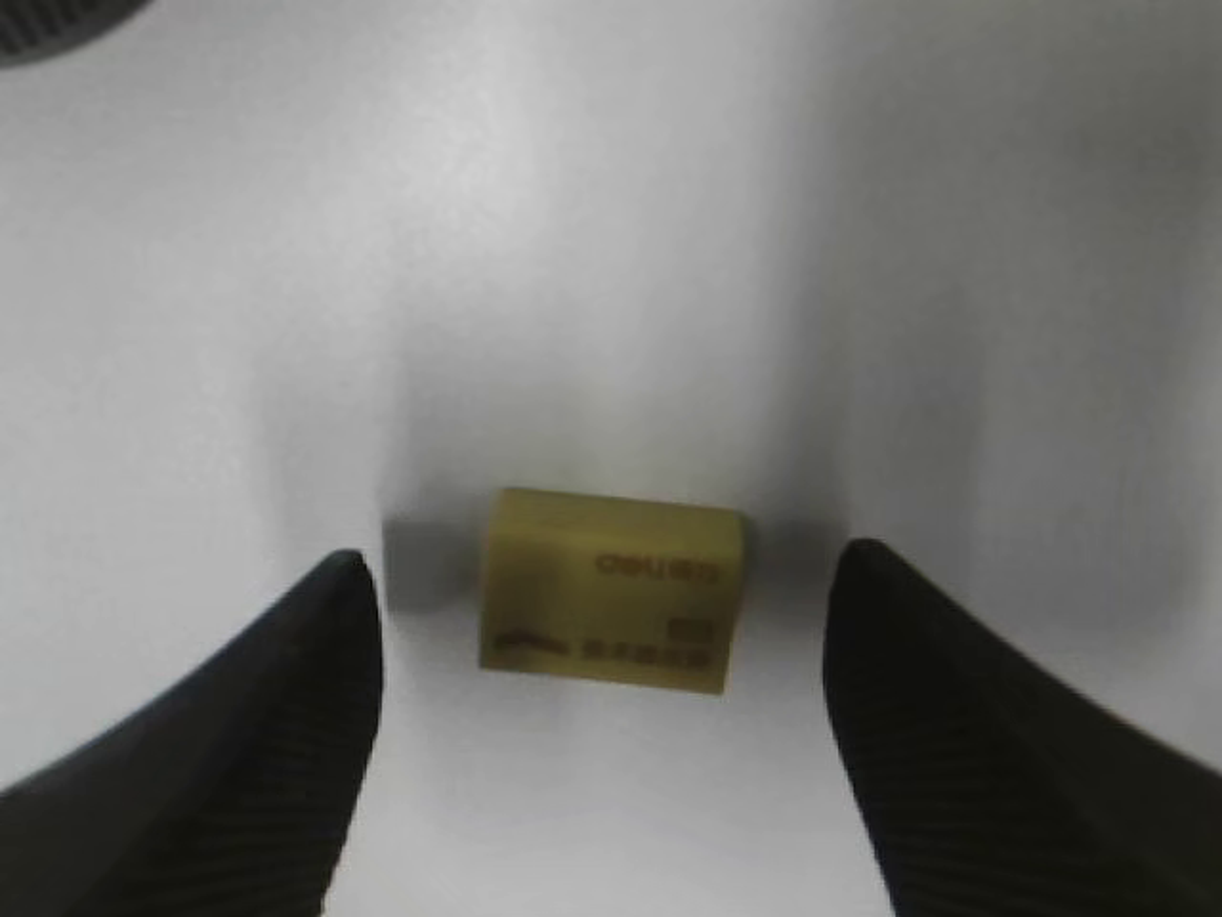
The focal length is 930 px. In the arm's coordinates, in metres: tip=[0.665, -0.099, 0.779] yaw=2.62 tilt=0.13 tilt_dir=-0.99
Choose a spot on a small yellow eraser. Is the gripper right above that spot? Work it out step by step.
Small yellow eraser: at (613, 589)
Where the gripper would land: (606, 620)
Gap right in the picture ≈ 0.002 m
Gap up in the picture ≈ 0.007 m
Picture right, in the arm's axes = (cos(yaw), sin(yaw)) = (cos(2.62), sin(2.62)) = (-0.867, 0.498)
Picture up, in the arm's axes = (-sin(yaw), cos(yaw)) = (-0.498, -0.867)
Move = gap right · picture right + gap up · picture up = 0.002 · (-0.867, 0.498) + 0.007 · (-0.498, -0.867) = (-0.005, -0.005) m
New position = tip + move = (0.665, -0.099) + (-0.005, -0.005) = (0.660, -0.104) m
Length of the move = √((-0.005)² + (-0.005)²) = 0.007 m
Lined up (within 0.02 m)? 0.007 < 0.02, so yes
